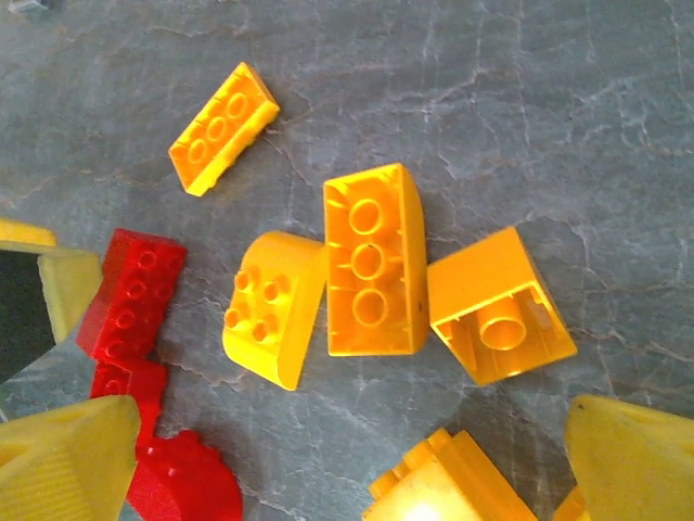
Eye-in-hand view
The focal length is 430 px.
### from the fingertips, is the yellow lego located at (492, 309) under 0.11 metres away
Reply YES or NO.
YES.

### I need to line up with the yellow-orange lego located at (242, 107). How far sideways? (in metres) Digits only. Count right as positive.
-0.055

### What's the remaining forward stroke to the yellow-orange lego located at (242, 107)? (in metres) Digits only.
0.155

